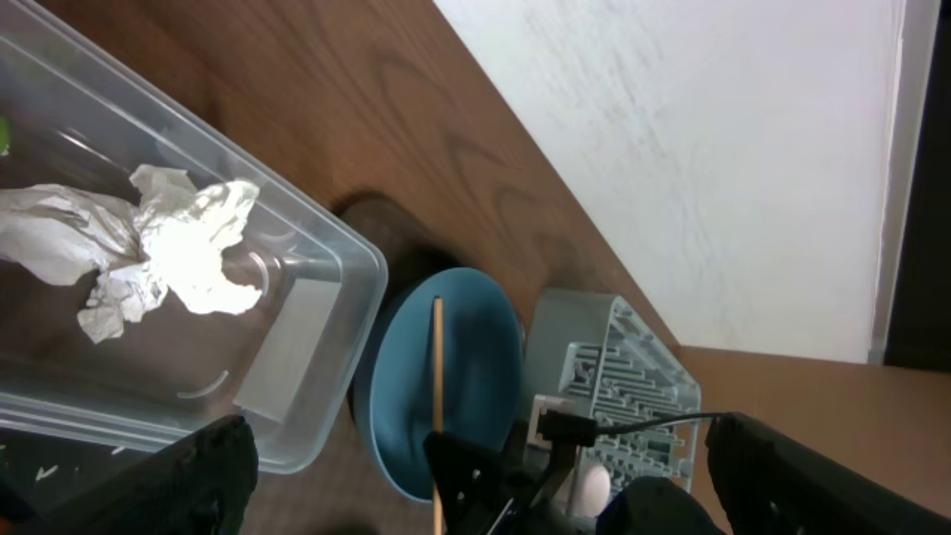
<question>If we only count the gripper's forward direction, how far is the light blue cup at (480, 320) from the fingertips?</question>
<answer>About 13.8 in along the axis.</answer>
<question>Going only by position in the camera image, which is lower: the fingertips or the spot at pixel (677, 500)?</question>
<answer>In the camera image, the spot at pixel (677, 500) appears lower than the fingertips.</answer>
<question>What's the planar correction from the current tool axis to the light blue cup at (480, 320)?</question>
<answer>It's 0.1 in to the right and 7.6 in down.</answer>
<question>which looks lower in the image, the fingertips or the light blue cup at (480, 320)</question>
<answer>The fingertips are lower in the image.</answer>
